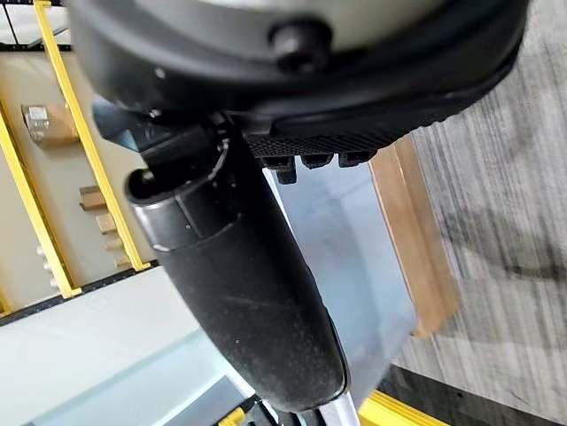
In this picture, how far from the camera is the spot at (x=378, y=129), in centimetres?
7.0 centimetres, roughly.

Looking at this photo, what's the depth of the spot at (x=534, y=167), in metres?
The camera is 0.472 metres from the spot at (x=534, y=167).

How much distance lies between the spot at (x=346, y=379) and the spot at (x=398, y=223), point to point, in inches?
Close to 20.6 inches.

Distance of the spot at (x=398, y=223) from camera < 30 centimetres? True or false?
false

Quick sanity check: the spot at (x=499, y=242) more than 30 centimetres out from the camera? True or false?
true

